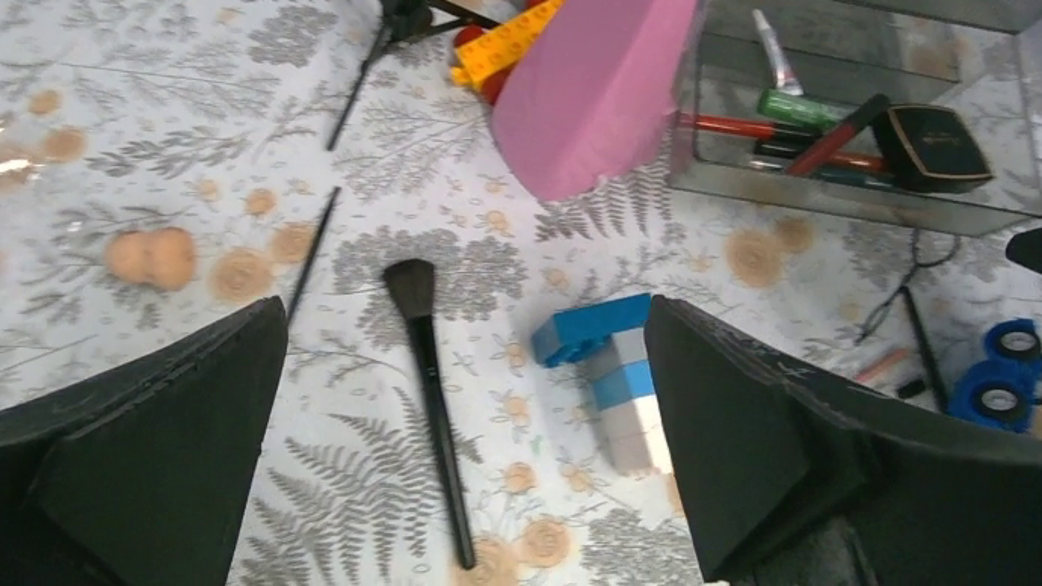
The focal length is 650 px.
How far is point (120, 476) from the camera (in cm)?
8.0
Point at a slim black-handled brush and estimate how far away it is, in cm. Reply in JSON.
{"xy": [431, 390], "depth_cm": 40.6}
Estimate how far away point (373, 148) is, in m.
0.48
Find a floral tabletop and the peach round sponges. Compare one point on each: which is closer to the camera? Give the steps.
Floral tabletop: pixel (56, 58), depth ≈ 47.3 cm
Peach round sponges: pixel (150, 257), depth ≈ 38.9 cm
Comparison: 38.9 < 47.3
Closer: peach round sponges
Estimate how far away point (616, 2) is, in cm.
34.7
